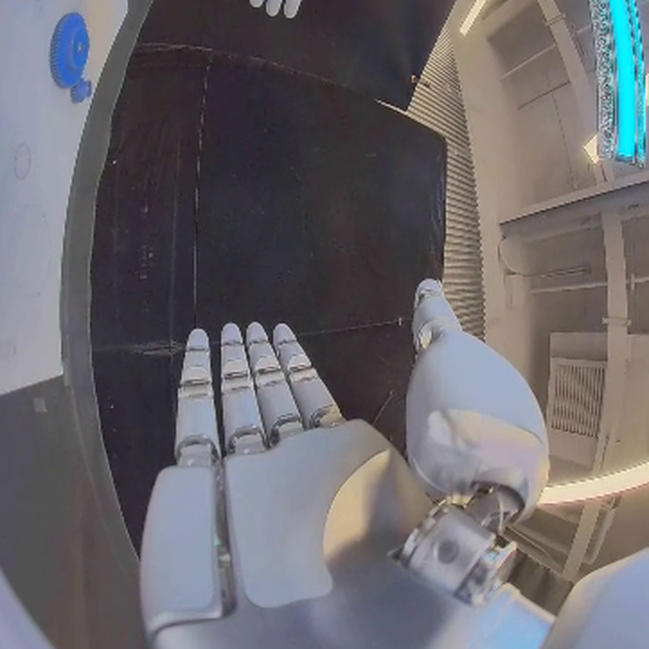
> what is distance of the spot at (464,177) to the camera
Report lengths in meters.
1.227 m.
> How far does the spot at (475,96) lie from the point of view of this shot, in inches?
51.4 in.
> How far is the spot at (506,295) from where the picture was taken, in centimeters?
143.9 cm.
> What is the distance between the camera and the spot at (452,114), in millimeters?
1181 mm.
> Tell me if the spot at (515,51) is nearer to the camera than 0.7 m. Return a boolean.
False
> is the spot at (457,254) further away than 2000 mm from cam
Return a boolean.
False
